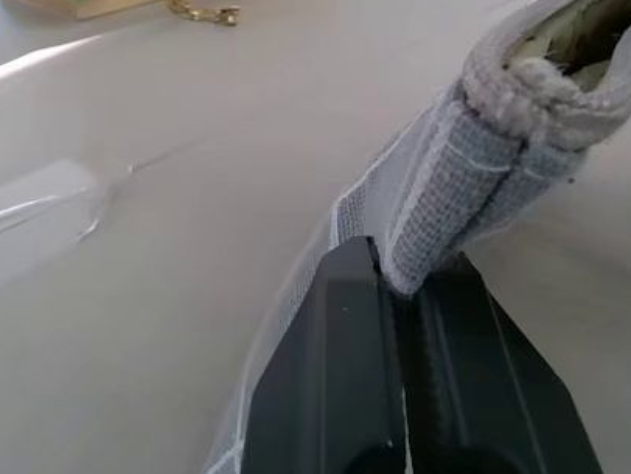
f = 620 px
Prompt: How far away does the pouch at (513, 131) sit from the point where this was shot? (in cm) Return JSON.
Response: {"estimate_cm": 6.2}

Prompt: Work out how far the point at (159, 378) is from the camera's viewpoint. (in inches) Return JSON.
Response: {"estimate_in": 6.3}

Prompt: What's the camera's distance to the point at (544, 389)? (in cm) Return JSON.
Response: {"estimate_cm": 6.3}

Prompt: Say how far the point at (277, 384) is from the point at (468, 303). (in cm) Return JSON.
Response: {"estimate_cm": 2.3}

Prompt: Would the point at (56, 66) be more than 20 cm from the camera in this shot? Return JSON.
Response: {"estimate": true}

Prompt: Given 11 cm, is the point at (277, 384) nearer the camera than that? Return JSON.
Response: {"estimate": true}

